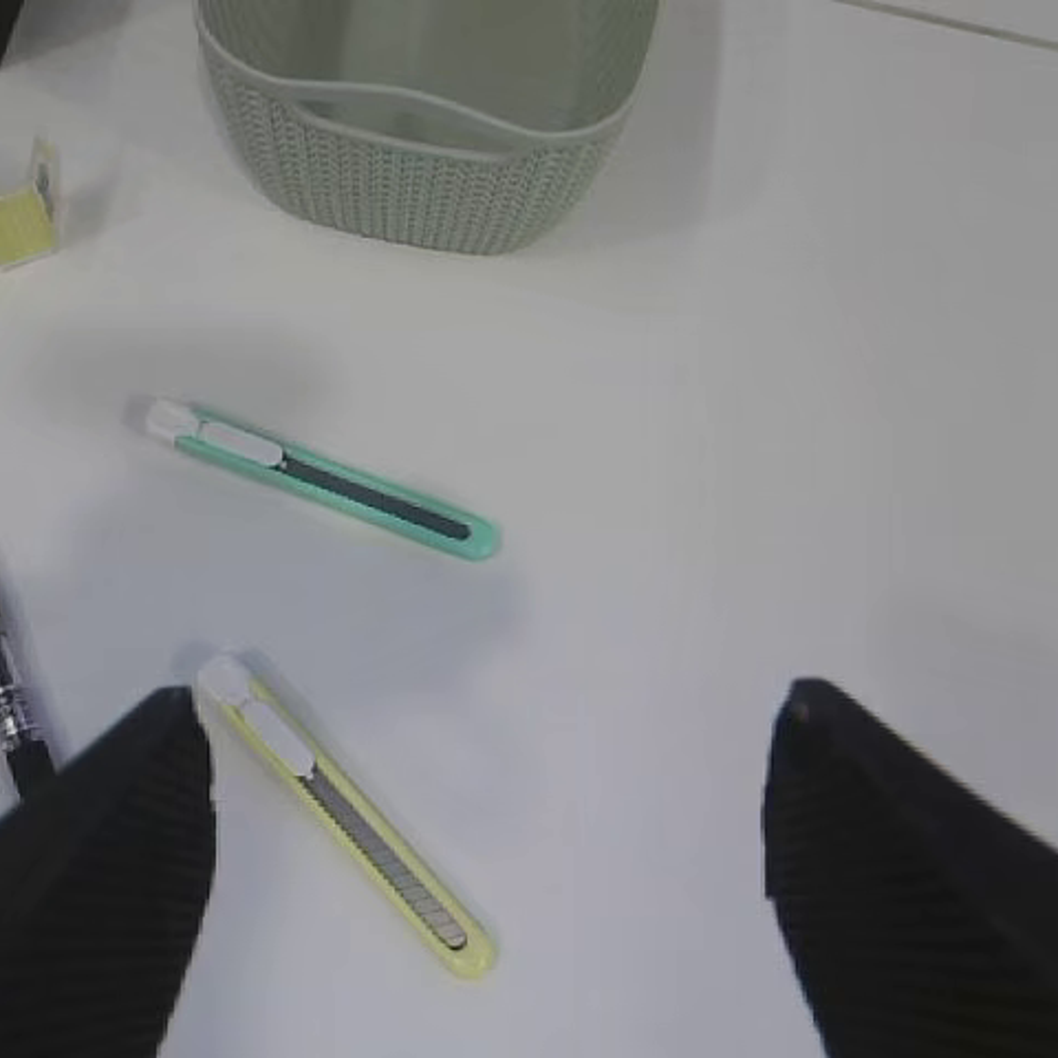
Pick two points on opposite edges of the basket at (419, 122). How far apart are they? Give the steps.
Physical size: about 13.5 cm
Opposite edges: (228, 126), (620, 126)
Apparent size = 620 - 228 = 392 px
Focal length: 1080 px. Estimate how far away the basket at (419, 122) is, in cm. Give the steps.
Depth = focal length * physical size / apparent size = 1080 * 13.5 / 392 = 37.2 cm
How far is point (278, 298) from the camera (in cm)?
41.1
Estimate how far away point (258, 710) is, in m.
0.343
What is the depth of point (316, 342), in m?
0.407
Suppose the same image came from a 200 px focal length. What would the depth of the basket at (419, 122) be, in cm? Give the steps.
Depth = focal length * physical size / apparent size = 200 * 13.5 / 392 = 6.9 cm
